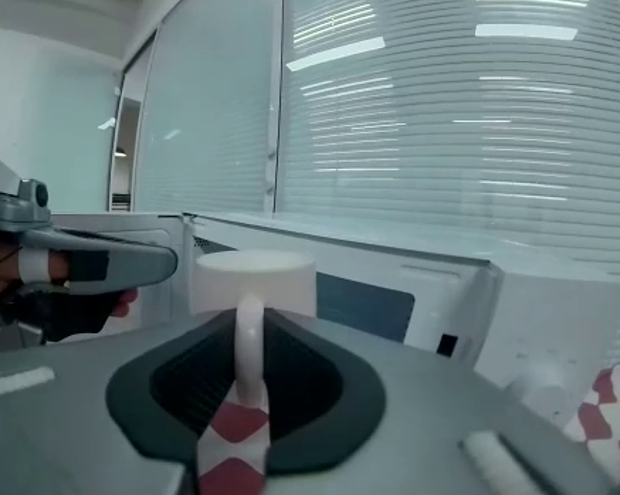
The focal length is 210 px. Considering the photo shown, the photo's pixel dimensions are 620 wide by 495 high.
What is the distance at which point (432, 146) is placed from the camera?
40.9cm

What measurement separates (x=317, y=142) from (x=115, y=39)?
3047 mm

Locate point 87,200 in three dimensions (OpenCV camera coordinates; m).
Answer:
(-2.309, -0.405, 1.454)

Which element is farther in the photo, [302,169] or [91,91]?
[91,91]

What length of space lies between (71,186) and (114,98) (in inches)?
43.74

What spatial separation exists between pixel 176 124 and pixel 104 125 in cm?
173.6

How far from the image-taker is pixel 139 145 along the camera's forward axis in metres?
1.043

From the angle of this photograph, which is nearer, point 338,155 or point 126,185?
point 338,155

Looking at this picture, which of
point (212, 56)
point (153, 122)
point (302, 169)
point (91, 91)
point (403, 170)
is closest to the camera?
point (403, 170)

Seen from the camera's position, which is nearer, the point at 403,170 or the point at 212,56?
the point at 403,170

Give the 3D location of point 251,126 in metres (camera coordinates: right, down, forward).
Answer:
(-0.171, -0.377, 0.584)

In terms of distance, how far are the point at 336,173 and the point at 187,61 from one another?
3.431 feet

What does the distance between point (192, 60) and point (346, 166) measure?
1006 mm

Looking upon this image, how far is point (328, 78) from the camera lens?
0.468 metres

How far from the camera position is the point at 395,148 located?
44.1 centimetres

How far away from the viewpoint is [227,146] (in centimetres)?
64.7

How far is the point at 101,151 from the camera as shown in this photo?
4.695ft

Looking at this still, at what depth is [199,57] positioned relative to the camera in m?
0.681

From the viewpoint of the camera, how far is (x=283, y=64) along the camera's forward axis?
506 mm

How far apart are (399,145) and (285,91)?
356 mm

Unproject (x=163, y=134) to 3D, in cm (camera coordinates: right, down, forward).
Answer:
(-77.2, -60.3, 86.9)

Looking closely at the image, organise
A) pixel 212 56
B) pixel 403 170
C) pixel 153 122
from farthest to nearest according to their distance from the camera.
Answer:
1. pixel 153 122
2. pixel 212 56
3. pixel 403 170

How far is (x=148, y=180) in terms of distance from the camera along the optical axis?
99.3 cm
